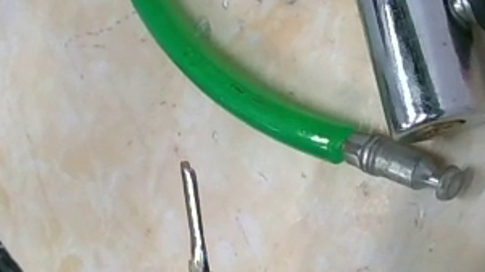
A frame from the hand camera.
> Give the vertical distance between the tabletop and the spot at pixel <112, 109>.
0 mm.
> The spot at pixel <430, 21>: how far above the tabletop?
20 mm.
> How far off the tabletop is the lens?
155 mm.
